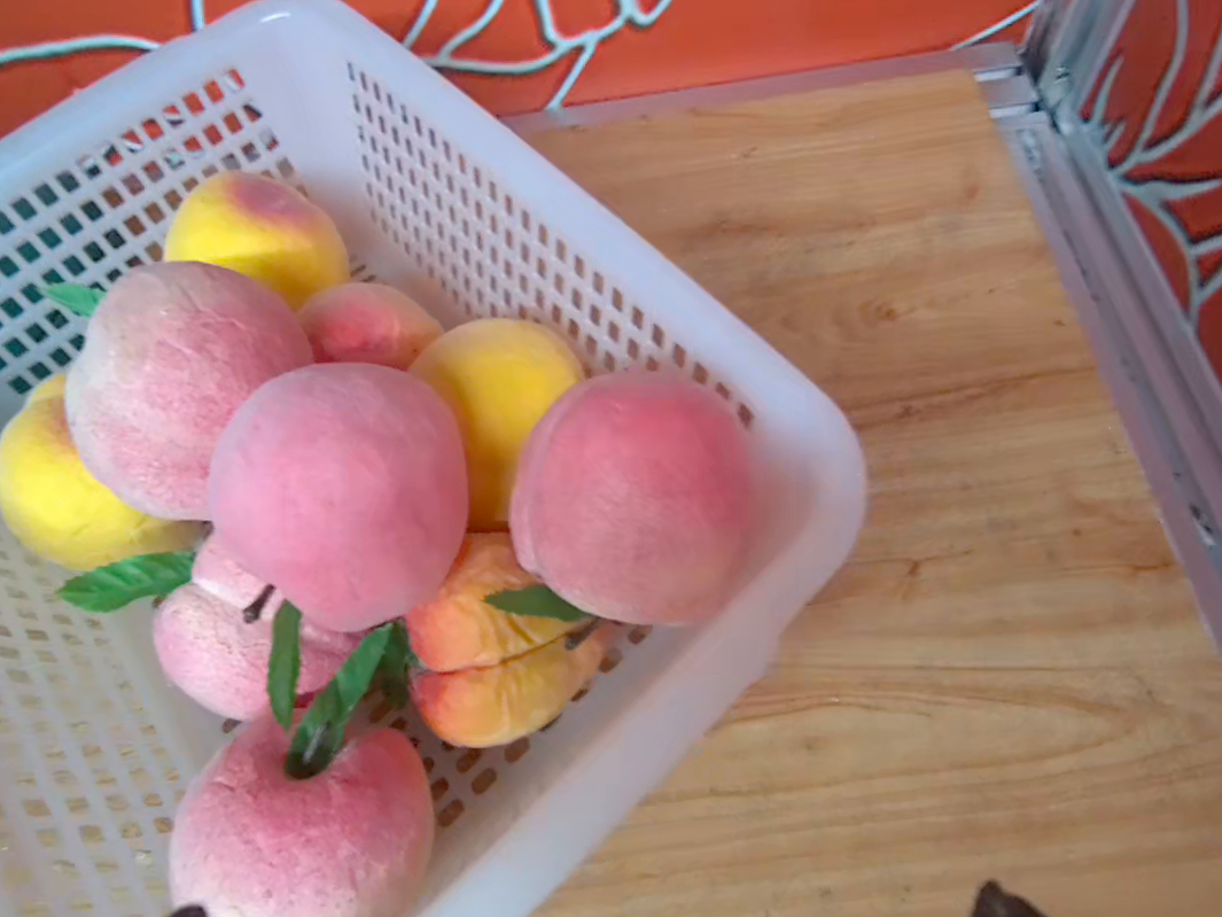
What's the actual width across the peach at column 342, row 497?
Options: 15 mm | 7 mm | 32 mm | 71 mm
71 mm

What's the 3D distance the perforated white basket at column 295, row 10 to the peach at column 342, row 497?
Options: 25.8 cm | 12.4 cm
25.8 cm

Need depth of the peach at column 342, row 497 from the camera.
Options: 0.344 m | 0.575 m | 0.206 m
0.206 m

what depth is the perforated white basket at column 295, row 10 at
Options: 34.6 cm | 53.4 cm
34.6 cm

